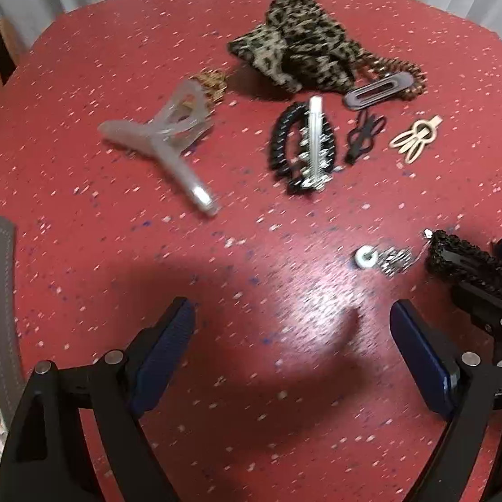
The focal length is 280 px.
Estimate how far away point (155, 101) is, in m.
0.174
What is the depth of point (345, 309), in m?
0.143
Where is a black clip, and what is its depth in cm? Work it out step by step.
Location: (368, 126)
Endpoints: (349, 131), (374, 144)
Apparent size = √((374 - 349)² + (144 - 131)²) = 28 px
Real size ≈ 1.9 cm
Distance = focal length · real size / apparent size = 280 · 1.9 / 28 = 19.0 cm
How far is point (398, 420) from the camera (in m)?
0.125
